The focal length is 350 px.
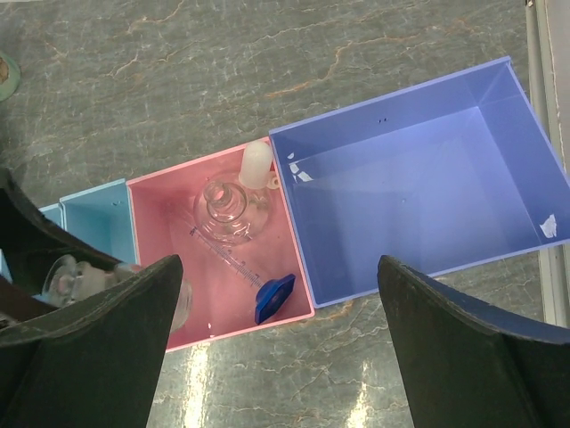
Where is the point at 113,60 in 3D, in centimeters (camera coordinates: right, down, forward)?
(-23.6, -21.5, 48.0)

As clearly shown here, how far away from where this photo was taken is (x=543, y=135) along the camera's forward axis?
11.29 inches

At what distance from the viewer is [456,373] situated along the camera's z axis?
0.08 meters

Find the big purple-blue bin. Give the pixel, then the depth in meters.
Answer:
(499, 80), 0.316 meters

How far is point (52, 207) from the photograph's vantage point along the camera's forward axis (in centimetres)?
35.0

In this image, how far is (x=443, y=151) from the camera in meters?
0.37

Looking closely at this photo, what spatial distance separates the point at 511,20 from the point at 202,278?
454 mm

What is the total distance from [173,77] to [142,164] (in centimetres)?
12.4

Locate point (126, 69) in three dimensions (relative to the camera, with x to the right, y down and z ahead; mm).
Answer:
(-215, -199, 472)

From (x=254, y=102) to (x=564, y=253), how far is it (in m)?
0.36

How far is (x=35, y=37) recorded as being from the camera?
1.693ft

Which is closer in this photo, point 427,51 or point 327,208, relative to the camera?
point 327,208

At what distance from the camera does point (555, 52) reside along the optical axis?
1.247 feet

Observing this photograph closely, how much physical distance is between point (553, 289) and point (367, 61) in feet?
1.01

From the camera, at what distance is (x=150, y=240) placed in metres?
0.35

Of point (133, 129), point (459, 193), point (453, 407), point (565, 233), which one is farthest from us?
point (133, 129)

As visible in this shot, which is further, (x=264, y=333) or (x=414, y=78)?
(x=414, y=78)

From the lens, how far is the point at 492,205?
34.5 cm
